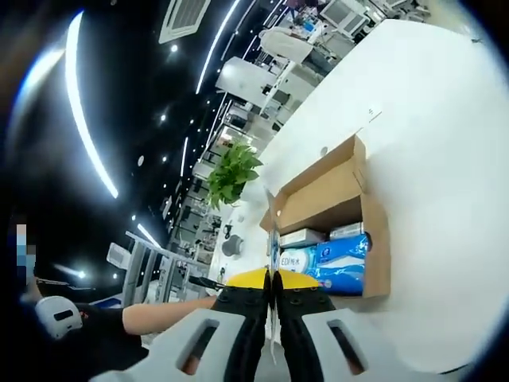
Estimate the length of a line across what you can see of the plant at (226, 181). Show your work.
Physical span ~ 32.9 cm
Edges: (209, 201), (252, 152)
Span in the image = sqrt((252 - 209)**2 + (201 - 152)**2) = 65 px
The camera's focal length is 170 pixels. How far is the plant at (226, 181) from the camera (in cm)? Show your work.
Depth = focal length * physical span / span in the image = 170 * 32.9 / 65 = 86.0 cm
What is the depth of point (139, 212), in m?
2.979
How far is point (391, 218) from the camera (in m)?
0.236
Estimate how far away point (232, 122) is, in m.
5.571
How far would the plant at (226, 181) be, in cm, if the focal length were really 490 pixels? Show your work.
Depth = focal length * physical span / span in the image = 490 * 32.9 / 65 = 248.0 cm
